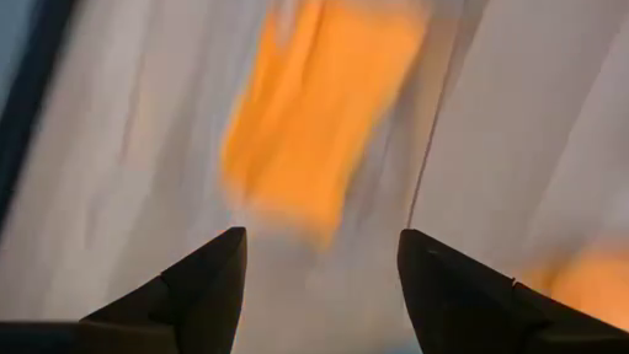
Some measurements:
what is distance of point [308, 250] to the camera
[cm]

Estimated at 30.6 centimetres.

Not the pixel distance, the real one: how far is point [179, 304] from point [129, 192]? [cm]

Around 26.9 centimetres, point to point.

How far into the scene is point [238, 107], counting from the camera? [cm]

Its depth is about 29.8 centimetres.

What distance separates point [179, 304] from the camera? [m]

Around 0.063 metres.

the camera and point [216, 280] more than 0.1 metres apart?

no

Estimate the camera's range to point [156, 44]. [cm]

I'd estimate 29.5 centimetres.

